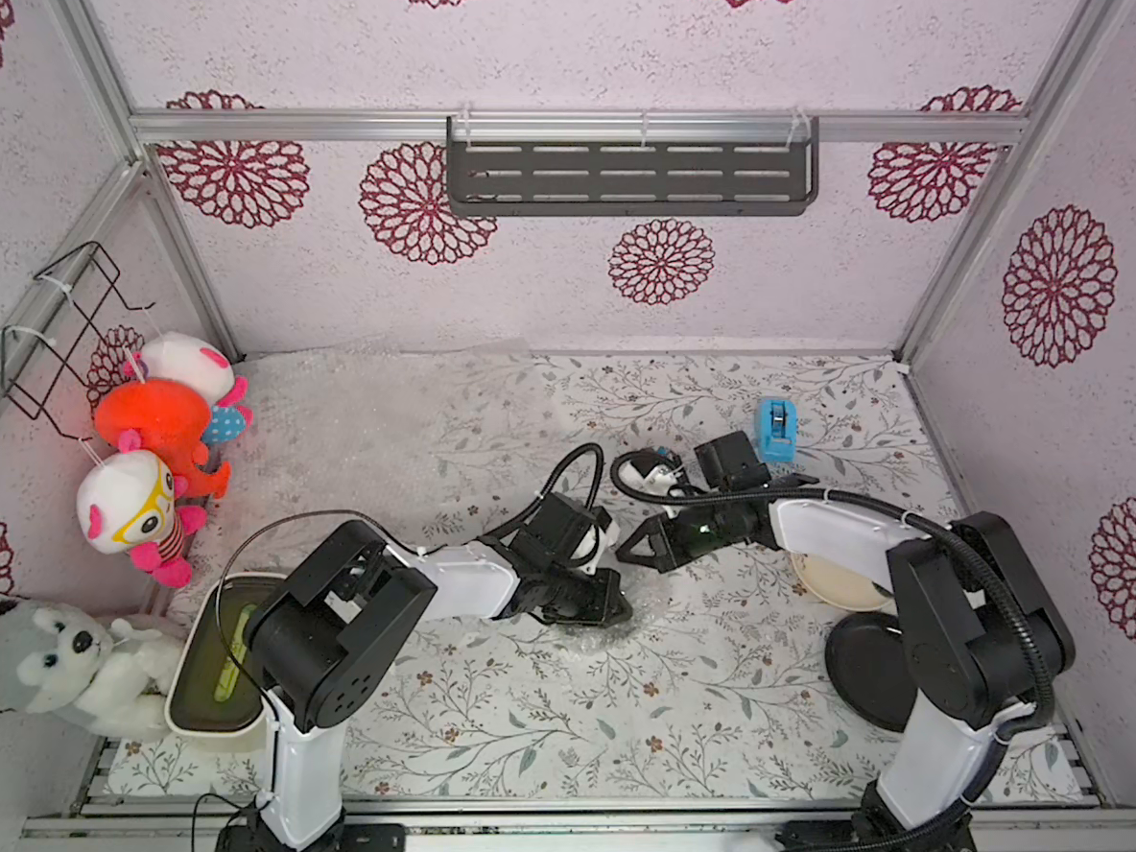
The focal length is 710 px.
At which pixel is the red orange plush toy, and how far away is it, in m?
(164, 418), 0.912 m
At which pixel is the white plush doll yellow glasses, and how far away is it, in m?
(126, 502), 0.814 m
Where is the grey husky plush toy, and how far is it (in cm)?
(112, 678), 77.2 cm
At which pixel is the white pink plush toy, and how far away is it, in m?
(192, 361), 0.961 m
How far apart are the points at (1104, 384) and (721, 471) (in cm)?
49.8
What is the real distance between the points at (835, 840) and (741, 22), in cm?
94.1
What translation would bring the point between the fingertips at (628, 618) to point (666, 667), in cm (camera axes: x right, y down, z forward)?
4.4, 5.5, -2.5
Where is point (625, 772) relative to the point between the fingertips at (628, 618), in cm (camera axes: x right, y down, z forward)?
-1.7, 14.9, -10.3
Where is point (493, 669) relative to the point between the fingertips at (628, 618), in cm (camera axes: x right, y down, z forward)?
-17.3, 5.6, -2.7
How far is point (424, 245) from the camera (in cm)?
111.5
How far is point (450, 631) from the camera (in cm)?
92.9
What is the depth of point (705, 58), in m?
0.90
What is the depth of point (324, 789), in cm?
62.3
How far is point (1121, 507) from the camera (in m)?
0.84
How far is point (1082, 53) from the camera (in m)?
0.86
